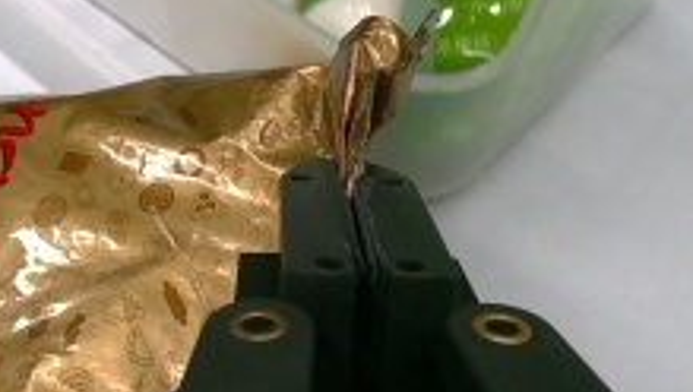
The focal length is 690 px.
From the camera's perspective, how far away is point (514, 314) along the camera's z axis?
0.252 ft

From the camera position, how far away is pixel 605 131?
0.617ft

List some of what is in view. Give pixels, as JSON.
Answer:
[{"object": "clear plastic tub", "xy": [561, 17]}]

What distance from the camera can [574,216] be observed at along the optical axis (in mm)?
171

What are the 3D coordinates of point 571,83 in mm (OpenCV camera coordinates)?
(61, -31, 196)

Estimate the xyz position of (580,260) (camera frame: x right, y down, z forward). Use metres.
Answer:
(0.053, 0.015, 0.164)

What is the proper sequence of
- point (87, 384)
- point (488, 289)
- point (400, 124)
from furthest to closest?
1. point (488, 289)
2. point (400, 124)
3. point (87, 384)

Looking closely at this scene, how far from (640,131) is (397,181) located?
0.108 meters

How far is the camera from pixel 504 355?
0.069 m

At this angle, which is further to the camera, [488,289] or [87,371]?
[488,289]

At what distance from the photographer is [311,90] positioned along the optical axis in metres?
0.120

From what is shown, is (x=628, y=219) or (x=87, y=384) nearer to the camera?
(x=87, y=384)

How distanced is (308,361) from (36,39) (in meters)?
0.177

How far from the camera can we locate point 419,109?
4.56 inches

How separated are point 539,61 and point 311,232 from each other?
73 millimetres

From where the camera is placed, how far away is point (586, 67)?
0.644 ft

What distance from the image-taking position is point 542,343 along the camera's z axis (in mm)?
72
